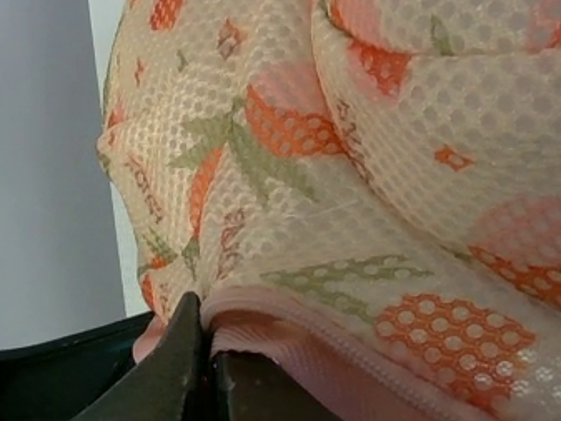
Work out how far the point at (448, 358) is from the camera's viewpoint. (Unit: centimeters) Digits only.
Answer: 11.1
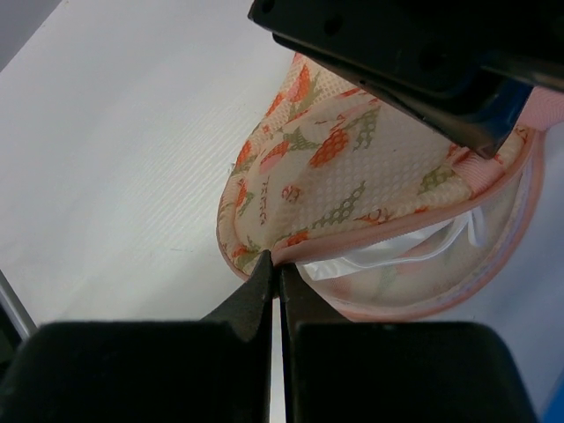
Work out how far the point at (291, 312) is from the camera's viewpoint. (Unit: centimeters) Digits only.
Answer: 8.6
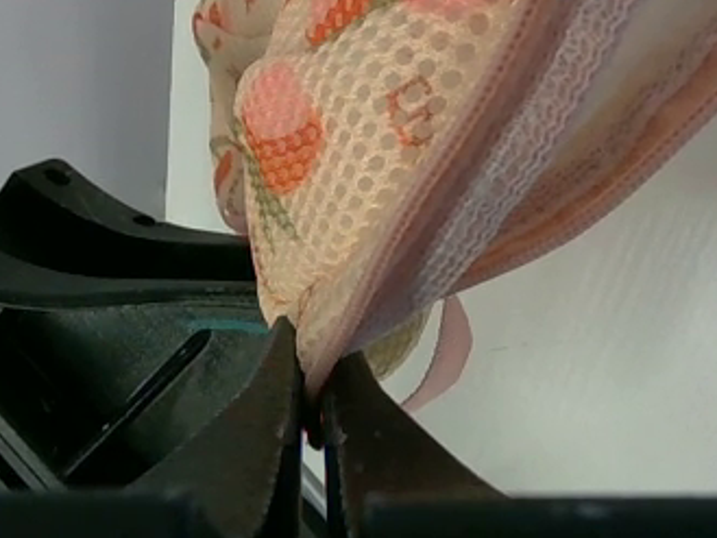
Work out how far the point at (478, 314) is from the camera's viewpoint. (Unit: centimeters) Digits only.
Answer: 32.6
